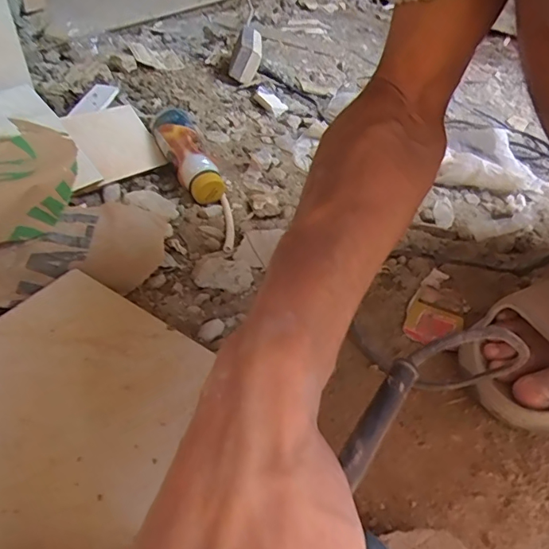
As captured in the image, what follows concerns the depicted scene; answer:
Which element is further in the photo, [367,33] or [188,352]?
[367,33]

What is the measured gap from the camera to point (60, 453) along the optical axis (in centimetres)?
30.9

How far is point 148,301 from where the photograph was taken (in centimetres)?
43.7

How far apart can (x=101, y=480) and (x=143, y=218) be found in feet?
0.94

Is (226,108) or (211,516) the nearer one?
(211,516)

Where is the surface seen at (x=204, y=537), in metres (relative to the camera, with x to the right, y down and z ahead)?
(-0.018, 0.069, 0.124)

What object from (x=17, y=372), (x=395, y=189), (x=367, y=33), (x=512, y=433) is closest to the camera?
(x=395, y=189)

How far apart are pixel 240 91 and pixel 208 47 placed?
26.9 centimetres

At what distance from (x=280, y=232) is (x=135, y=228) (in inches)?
6.35

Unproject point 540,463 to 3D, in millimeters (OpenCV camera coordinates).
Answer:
(202, 143, 361)

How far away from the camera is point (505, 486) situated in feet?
1.12

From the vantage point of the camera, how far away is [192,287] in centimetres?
47.3

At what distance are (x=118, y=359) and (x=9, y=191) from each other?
178 millimetres

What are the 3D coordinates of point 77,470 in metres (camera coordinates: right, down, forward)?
(-0.125, 0.125, 0.303)

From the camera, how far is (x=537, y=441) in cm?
37.5

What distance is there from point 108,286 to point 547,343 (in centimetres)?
38.8

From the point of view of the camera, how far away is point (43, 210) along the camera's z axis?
0.44 m

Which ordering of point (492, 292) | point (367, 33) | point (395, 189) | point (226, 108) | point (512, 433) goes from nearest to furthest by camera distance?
1. point (395, 189)
2. point (512, 433)
3. point (492, 292)
4. point (226, 108)
5. point (367, 33)

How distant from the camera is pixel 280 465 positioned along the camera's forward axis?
0.430 ft

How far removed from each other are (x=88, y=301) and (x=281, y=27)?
110.4 cm

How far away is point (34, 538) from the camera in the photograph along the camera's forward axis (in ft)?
0.89

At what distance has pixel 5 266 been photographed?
1.395ft
